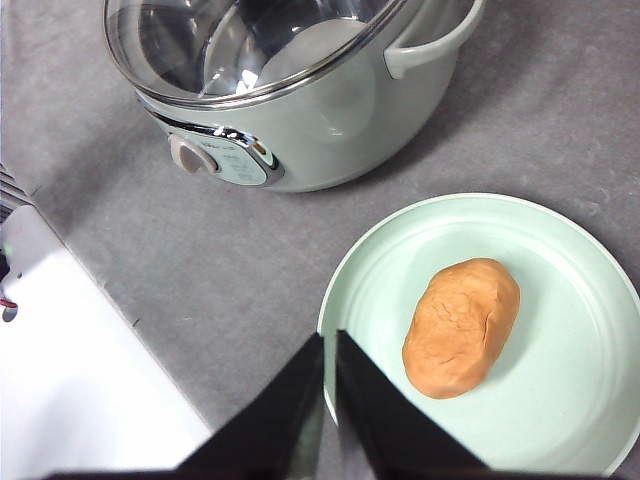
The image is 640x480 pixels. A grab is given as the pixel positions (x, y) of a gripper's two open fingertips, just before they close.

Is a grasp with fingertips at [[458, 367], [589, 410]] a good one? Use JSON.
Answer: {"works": false, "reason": "finger_hits_object"}

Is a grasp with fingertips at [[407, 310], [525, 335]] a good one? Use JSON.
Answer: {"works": true}

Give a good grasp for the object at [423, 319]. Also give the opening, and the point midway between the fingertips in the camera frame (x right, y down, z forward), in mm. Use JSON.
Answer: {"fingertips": [[404, 304], [523, 355]], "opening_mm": 77, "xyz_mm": [83, 57, 287]}

